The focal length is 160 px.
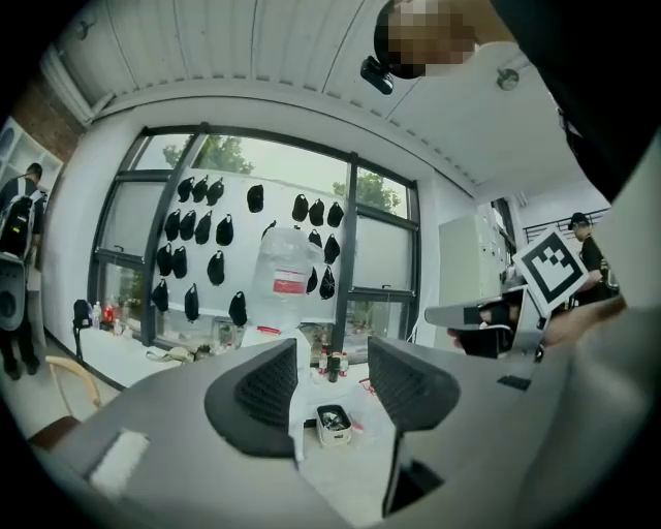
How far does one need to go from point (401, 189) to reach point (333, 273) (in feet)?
4.734

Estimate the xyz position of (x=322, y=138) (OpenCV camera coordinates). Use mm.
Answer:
(-102, -1322, 1394)

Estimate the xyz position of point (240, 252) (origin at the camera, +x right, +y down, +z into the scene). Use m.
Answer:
(-0.747, -0.087, 1.154)

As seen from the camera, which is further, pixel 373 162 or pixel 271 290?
pixel 373 162

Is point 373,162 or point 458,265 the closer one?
point 458,265

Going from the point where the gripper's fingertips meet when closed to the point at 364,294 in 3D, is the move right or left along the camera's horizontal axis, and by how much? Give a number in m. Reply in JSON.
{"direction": "right", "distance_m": 0.286}

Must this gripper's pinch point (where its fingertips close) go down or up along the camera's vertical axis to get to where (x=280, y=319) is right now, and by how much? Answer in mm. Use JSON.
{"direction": "down", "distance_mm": 200}

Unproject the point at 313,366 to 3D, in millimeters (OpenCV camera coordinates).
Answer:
(-163, 886, 1193)

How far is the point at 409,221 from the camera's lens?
1.677 meters

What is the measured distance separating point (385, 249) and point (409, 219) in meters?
0.534

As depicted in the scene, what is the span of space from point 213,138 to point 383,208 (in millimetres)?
2020

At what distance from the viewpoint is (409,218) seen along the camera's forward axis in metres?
1.792

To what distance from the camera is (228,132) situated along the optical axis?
3.797ft

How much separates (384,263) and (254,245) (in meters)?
1.238

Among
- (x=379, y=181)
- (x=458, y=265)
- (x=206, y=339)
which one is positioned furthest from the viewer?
(x=379, y=181)

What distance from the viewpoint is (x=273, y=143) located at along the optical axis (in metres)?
1.336

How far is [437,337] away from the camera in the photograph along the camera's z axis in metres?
1.278

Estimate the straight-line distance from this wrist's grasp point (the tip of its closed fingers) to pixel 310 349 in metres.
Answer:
0.640

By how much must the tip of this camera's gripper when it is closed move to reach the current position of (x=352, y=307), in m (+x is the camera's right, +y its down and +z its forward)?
(0.186, 0.367, 1.337)

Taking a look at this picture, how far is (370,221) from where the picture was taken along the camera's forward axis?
154.5 centimetres

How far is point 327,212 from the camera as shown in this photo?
141.3cm

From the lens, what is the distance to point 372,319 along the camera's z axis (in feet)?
4.984

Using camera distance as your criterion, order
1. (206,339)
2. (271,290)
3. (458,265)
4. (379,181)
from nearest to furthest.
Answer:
(271,290)
(206,339)
(458,265)
(379,181)

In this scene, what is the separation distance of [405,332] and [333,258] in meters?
1.227

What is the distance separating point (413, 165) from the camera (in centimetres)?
160.5

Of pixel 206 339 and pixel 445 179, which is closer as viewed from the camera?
pixel 206 339

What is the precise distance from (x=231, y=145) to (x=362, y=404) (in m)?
2.461
